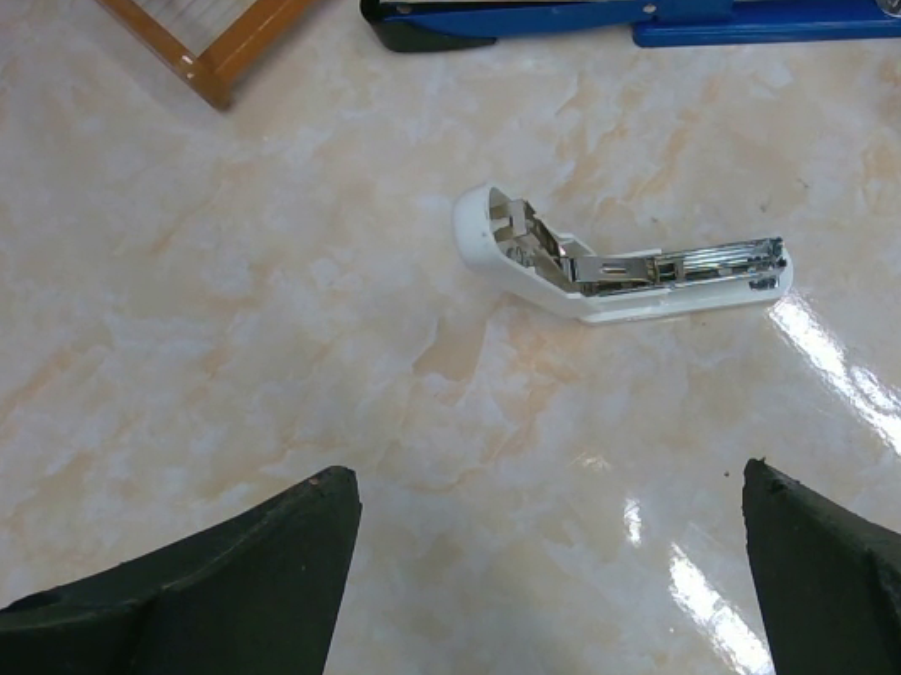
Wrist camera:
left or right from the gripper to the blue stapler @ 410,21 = Left.
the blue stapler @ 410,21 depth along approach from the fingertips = 10.8 in.
